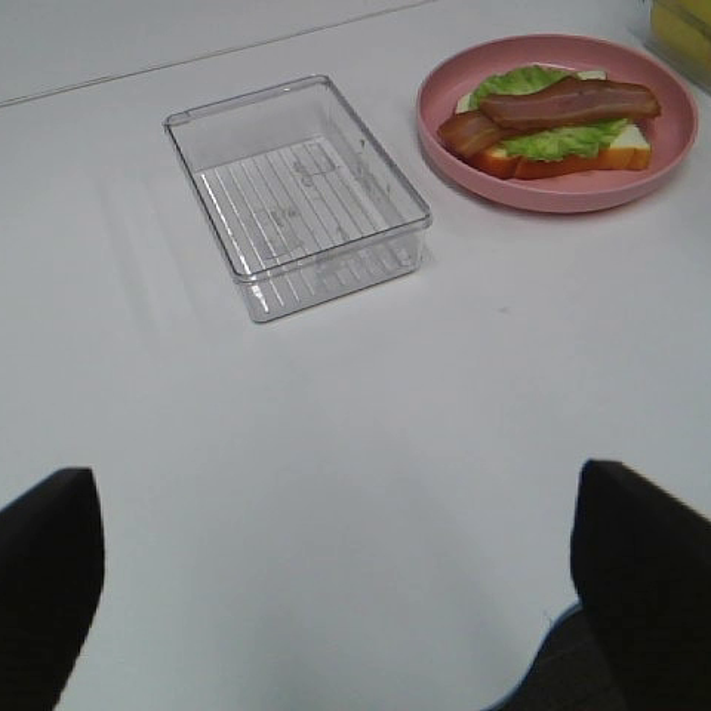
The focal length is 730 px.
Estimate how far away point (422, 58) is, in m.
0.673
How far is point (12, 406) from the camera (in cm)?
43.9
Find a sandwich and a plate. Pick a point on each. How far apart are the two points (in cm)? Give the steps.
Sandwich: pixel (536, 122), depth ≈ 54.3 cm
Plate: pixel (590, 191), depth ≈ 50.0 cm
Offset in the image plane ≈ 6.4 cm
Depth offset = 54.3 - 50.0 = 4.3 cm
Total distance = √(offset in the image plane² + depth offset²) = √(6.4² + 4.3²) = 7.7 cm
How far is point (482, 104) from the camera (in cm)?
55.6
